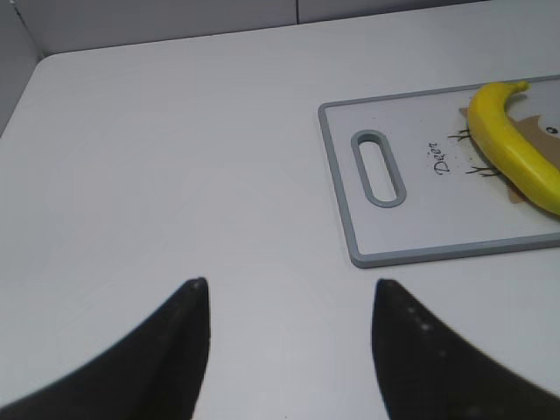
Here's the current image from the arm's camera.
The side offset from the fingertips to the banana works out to 8.1 in to the right.
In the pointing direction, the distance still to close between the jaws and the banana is 12.4 in.
